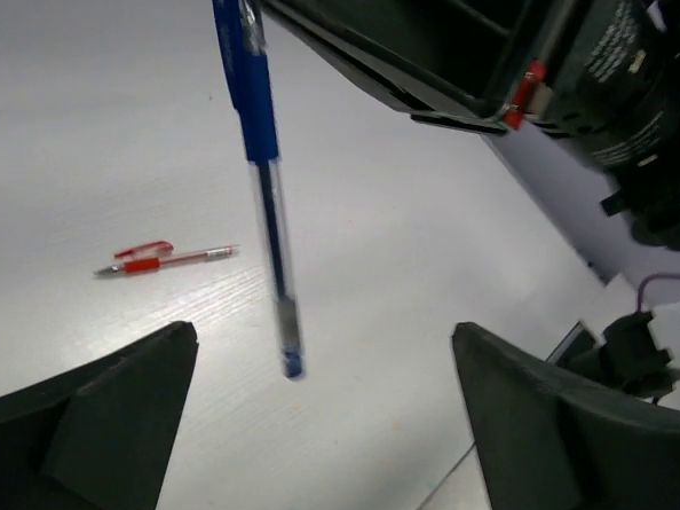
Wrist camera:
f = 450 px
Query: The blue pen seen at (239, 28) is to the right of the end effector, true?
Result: no
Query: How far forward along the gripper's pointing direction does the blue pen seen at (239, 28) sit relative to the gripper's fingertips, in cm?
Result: 3.5
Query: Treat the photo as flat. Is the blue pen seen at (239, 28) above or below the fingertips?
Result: above
